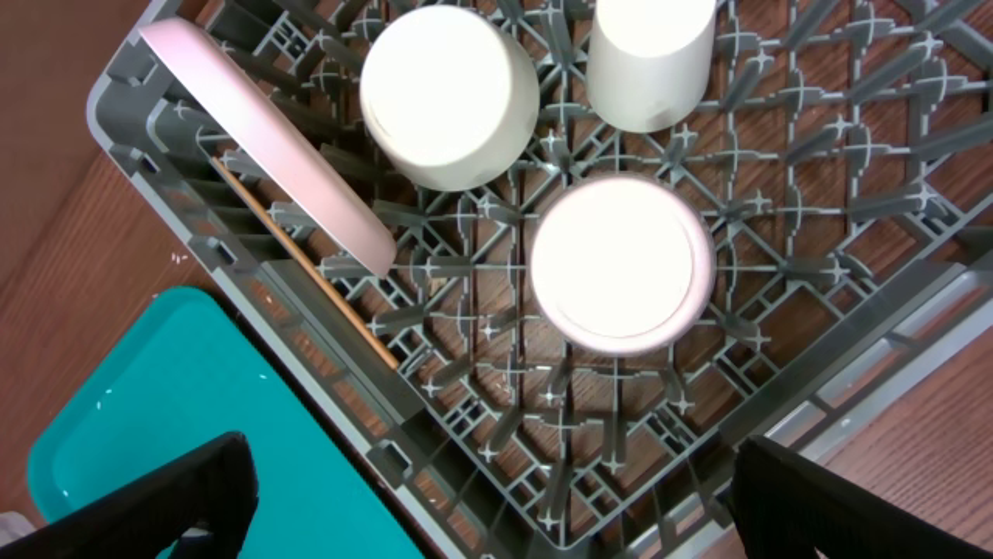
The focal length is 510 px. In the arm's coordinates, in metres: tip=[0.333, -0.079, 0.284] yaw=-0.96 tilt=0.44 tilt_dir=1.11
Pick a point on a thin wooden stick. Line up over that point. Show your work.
Thin wooden stick: at (259, 211)
Spot straight below the gripper: (569, 323)
Gap right in the picture ≈ -0.264 m
Gap up in the picture ≈ 0.074 m
Picture right, in the arm's axes = (cos(yaw), sin(yaw)) = (cos(-0.96), sin(-0.96)) = (0.574, -0.819)
Picture up, in the arm's axes = (-sin(yaw), cos(yaw)) = (0.819, 0.574)
Move = gap right × picture right + gap up × picture up = -0.264 × (0.574, -0.819) + 0.074 × (0.819, 0.574) = (-0.091, 0.259) m
Target = tip + move = (0.333, -0.079) + (-0.091, 0.259) = (0.242, 0.180) m
Length of the move = √((-0.091)² + 0.259²) = 0.275 m
Lined up to begin with (within 0.02 m)? 0.275 ≥ 0.02, so no
